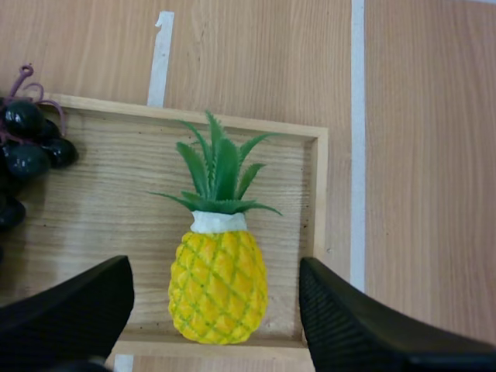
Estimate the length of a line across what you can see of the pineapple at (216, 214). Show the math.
True size ≈ 12.8 cm
Edge pixels: (209, 112), (227, 343)
Apparent size = √((227 - 209)² + (343 - 112)²) = 232 px
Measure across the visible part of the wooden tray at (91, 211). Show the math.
True size ≈ 15.9 cm
Edge pixels: (150, 354), (180, 111)
Apparent size = √((180 - 150)² + (354 - 111)²) = 245 px
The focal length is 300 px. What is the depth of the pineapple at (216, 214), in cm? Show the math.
Distance from the camera = focal length × true size / apparent size = 300 × 12.8 / 232 = 16.6 cm
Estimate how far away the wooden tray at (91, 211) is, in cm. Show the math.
Distance from the camera = focal length × true size / apparent size = 300 × 15.9 / 245 = 19.5 cm
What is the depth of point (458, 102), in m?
0.264
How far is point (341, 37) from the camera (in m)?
0.259
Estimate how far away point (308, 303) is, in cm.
10.3
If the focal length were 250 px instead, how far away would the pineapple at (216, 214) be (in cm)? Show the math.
Distance from the camera = focal length × true size / apparent size = 250 × 12.8 / 232 = 13.8 cm
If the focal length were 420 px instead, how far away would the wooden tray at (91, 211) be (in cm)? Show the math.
Distance from the camera = focal length × true size / apparent size = 420 × 15.9 / 245 = 27.3 cm
